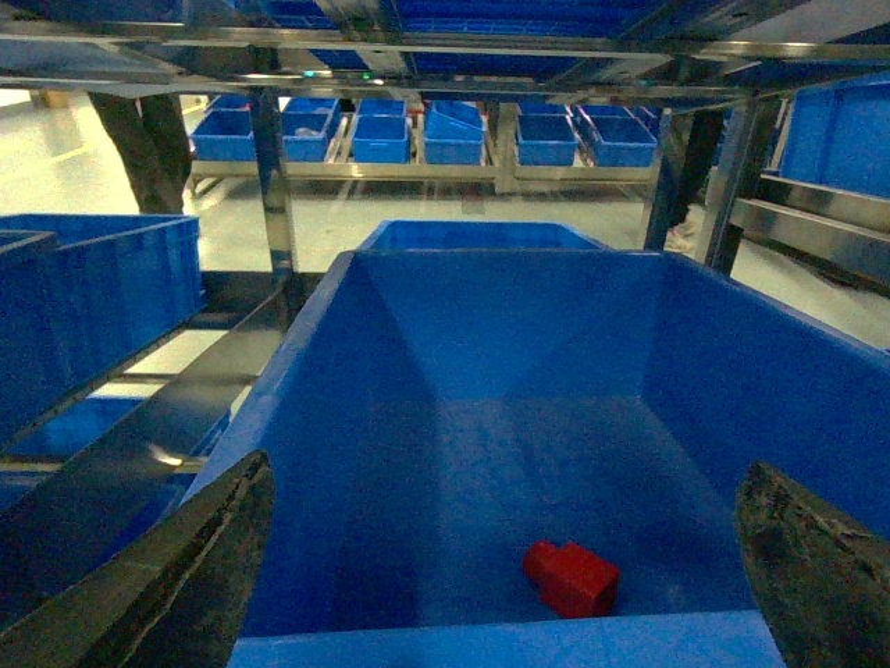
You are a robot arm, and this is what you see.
**Quick sanity check: is the red block at pixel (579, 583) closer than 400 mm to the end effector tips?**
Yes

